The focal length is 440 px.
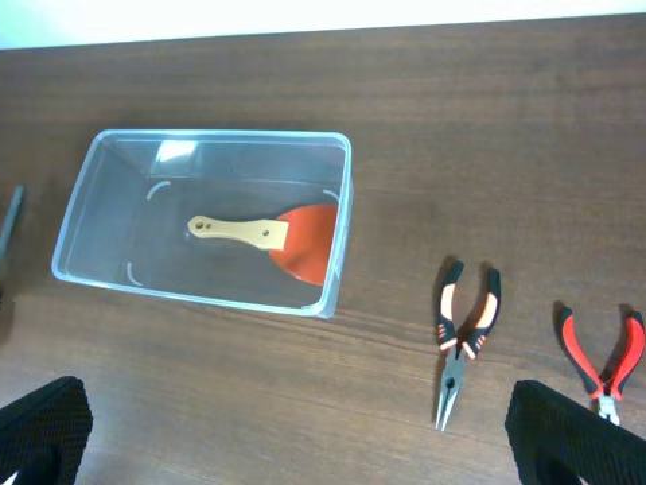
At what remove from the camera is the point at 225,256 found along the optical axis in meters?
0.535

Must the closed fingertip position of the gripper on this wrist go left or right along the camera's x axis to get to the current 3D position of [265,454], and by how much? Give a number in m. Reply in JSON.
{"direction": "left", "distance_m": 0.054}

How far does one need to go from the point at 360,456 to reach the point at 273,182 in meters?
0.327

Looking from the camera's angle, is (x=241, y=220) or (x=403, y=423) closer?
(x=403, y=423)

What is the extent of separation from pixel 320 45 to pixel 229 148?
22.3 cm

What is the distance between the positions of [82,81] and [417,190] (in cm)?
57.7

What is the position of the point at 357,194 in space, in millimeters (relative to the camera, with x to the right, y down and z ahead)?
(40, -57, 525)

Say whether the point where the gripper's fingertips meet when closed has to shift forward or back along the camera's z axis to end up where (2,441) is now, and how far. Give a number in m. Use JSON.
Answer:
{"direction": "back", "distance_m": 0.029}

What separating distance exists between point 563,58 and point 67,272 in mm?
627

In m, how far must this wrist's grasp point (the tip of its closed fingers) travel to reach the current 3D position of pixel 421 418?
0.380

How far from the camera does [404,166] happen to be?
52.5 cm

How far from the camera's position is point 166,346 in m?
0.513

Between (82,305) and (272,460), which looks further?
(82,305)

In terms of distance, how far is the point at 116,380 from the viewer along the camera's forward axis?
51.2 centimetres

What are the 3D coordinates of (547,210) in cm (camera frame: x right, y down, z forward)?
(23.7, -3.4, 47.5)

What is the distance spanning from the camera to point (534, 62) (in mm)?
534

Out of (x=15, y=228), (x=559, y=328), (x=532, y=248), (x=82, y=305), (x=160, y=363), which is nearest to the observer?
(x=559, y=328)

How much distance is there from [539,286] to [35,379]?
1.987 ft

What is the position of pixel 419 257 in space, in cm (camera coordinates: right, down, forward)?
(10.5, 1.7, 48.6)

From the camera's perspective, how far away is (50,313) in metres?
0.561

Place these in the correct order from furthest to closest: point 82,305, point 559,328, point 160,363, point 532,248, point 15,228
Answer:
point 15,228, point 82,305, point 160,363, point 532,248, point 559,328

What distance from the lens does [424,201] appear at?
0.506 meters

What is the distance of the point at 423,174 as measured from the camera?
0.517m

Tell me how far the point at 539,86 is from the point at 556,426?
21.06 inches

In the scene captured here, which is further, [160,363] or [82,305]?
[82,305]

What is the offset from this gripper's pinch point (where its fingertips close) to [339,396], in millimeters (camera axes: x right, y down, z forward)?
(23, 125, 361)

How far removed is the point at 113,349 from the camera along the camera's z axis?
1.725ft
